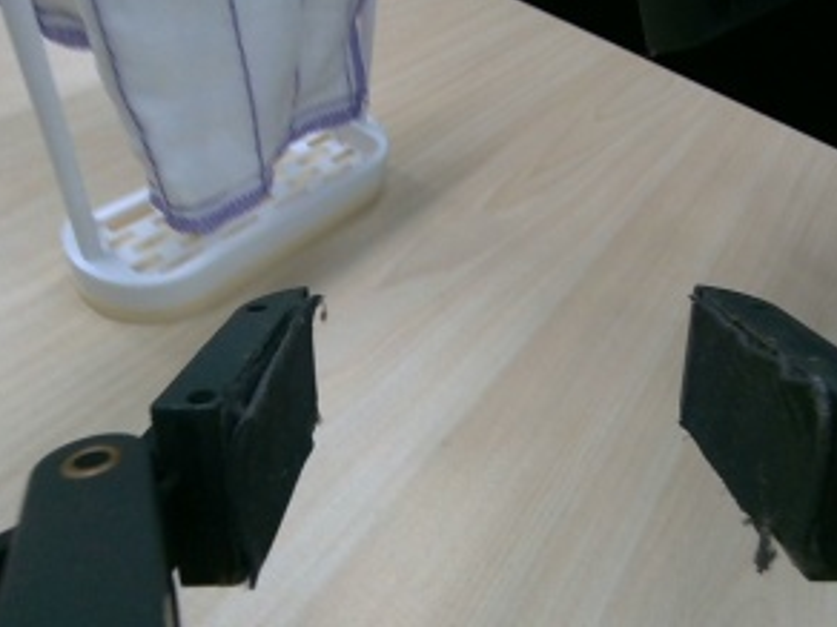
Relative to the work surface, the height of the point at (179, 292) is 17 mm.
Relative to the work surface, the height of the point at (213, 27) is 115 mm.
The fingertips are 132 mm off the work surface.
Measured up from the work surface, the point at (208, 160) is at 77 mm.
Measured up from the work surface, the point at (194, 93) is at 99 mm.
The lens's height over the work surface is 216 mm.
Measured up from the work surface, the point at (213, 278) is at 16 mm.
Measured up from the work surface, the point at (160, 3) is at 126 mm.
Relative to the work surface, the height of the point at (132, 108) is 100 mm.
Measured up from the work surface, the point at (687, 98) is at 0 mm.
